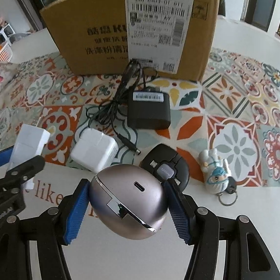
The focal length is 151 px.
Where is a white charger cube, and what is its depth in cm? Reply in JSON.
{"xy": [94, 152], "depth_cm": 16.5}
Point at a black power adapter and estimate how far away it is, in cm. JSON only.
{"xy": [148, 112], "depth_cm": 17.2}
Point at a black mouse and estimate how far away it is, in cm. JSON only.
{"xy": [165, 166], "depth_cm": 14.7}
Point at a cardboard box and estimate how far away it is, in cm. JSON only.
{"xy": [132, 28], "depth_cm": 15.0}
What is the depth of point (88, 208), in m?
0.169
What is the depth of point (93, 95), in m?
0.235
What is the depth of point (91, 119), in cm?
21.4
